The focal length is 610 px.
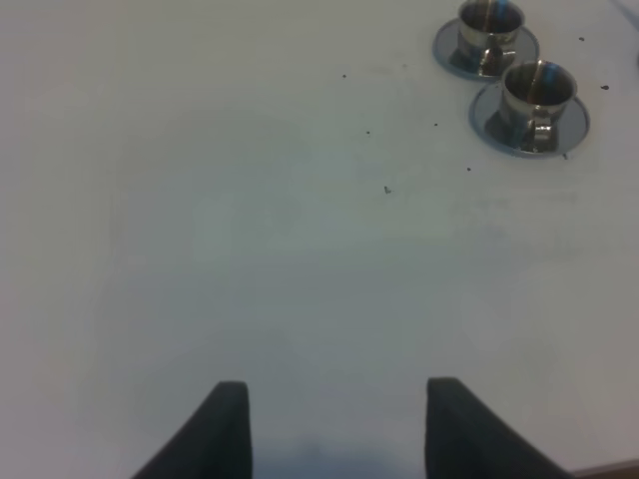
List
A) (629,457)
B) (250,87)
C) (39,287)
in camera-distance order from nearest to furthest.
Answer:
(629,457), (39,287), (250,87)

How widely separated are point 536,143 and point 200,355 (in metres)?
0.33

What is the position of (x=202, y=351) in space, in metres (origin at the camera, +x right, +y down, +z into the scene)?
(-0.078, 0.078, 0.408)

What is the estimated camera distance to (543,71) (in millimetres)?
535

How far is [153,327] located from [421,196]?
23.3 cm

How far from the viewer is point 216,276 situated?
44.7 centimetres

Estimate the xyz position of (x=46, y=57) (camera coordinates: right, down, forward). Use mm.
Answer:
(-280, -184, 631)

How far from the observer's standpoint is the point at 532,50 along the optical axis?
613 mm

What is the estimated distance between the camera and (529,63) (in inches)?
21.10

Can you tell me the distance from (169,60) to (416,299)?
0.37 m

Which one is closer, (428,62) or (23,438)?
(23,438)

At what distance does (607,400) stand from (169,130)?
16.19 inches

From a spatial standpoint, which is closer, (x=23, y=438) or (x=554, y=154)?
(x=23, y=438)

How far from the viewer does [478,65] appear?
1.940ft

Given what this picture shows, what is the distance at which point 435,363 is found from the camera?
399 millimetres

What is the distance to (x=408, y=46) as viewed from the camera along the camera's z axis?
2.068 feet

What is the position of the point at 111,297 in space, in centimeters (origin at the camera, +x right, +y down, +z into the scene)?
(-14.9, 4.4, 43.8)

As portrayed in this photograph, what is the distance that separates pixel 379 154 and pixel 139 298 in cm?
23.4

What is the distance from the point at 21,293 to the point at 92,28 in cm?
34.7

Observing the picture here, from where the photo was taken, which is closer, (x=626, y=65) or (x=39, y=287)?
(x=39, y=287)

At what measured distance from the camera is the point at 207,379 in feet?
1.30

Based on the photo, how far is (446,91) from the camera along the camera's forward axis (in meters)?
0.58

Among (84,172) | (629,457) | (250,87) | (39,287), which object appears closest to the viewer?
(629,457)
